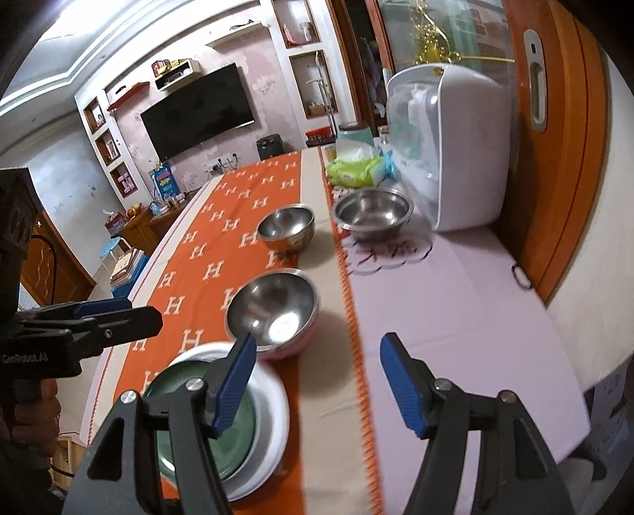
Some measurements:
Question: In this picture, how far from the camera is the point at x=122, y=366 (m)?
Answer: Approximately 0.337 m

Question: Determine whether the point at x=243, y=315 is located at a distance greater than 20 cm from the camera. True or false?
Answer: True

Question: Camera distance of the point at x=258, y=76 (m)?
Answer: Approximately 1.532 m

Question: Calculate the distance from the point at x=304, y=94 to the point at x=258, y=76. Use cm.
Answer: Approximately 44.4 cm

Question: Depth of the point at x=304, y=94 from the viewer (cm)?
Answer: Approximately 164.3 cm

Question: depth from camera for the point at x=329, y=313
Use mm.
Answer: Approximately 336 mm

